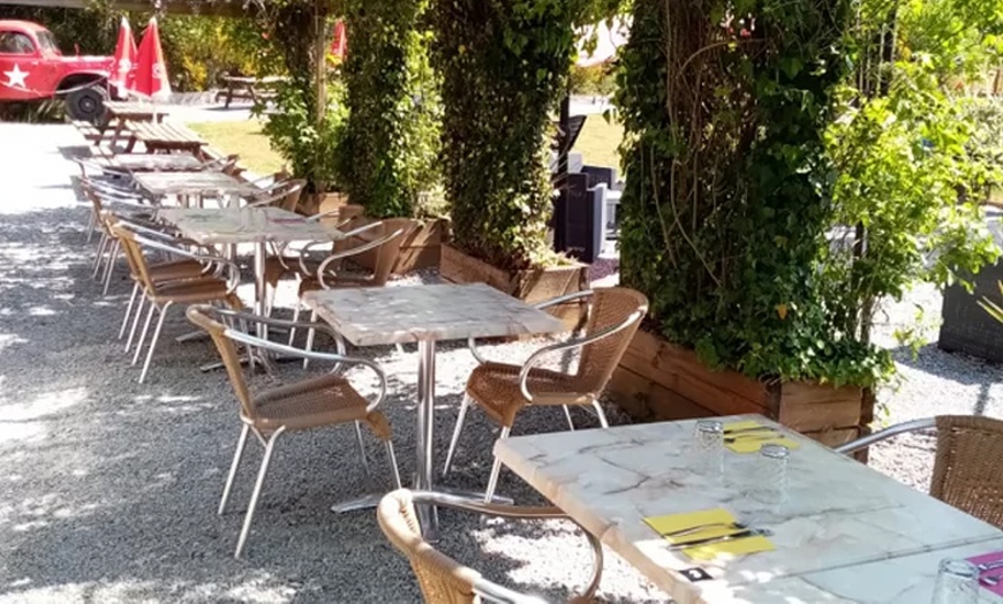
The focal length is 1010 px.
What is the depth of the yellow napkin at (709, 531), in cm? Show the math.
Edges: (643, 519), (774, 546)
Physical span ≈ 23.4 cm
Apparent span = √((774 - 643)² + (546 - 519)²) = 134 px
Depth = focal length × physical span / apparent span = 1010 × 23.4 / 134 = 176.4 cm
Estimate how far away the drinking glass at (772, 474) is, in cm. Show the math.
Edges: (776, 444), (767, 503)
Physical span ≈ 11.7 cm
Apparent span = √((776 - 767)² + (503 - 444)²) = 60 px
Depth = focal length × physical span / apparent span = 1010 × 11.7 / 60 = 196.9 cm
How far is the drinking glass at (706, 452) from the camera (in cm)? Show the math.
Edges: (708, 419), (708, 477)
Physical span ≈ 12.3 cm
Apparent span = 477 - 419 = 58 px
Depth = focal length × physical span / apparent span = 1010 × 12.3 / 58 = 214.2 cm
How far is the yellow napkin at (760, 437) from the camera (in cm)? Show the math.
Edges: (724, 444), (792, 437)
Physical span ≈ 15.5 cm
Apparent span = √((792 - 724)² + (444 - 437)²) = 68 px
Depth = focal length × physical span / apparent span = 1010 × 15.5 / 68 = 230.2 cm
